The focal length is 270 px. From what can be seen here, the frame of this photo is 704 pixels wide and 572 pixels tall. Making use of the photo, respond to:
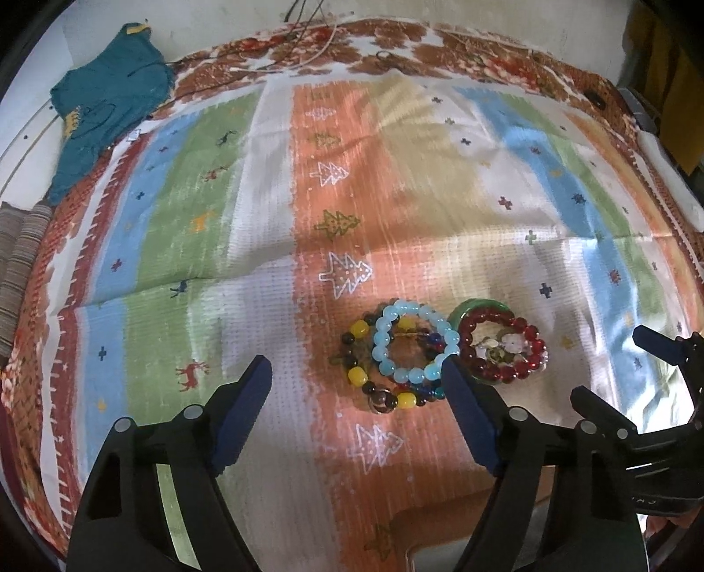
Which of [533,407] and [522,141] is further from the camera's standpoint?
[522,141]

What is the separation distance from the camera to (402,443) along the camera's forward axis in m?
0.172

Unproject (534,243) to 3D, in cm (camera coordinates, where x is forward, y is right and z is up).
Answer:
(23.4, 18.4, 4.8)

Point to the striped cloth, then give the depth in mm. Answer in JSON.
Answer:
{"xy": [263, 246], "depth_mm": 236}

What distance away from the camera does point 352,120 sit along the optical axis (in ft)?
1.059

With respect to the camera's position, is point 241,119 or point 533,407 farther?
point 241,119

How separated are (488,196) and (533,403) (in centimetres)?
21.8

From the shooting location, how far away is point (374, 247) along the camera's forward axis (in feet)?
0.731

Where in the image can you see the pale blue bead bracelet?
(413, 343)

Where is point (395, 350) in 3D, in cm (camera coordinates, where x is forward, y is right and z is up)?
(20.3, 3.0, -4.6)

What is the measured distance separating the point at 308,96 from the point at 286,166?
0.626 feet

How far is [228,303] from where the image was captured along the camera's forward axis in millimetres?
202

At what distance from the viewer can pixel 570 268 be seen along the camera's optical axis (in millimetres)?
222

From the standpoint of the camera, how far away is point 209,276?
0.713 feet

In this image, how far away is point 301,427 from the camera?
17.0 centimetres

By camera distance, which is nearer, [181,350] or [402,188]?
[181,350]

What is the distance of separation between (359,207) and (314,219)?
45 mm

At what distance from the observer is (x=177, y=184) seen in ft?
0.907

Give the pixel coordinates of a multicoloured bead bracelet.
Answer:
(374, 387)

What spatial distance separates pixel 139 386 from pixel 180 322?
7.8 cm
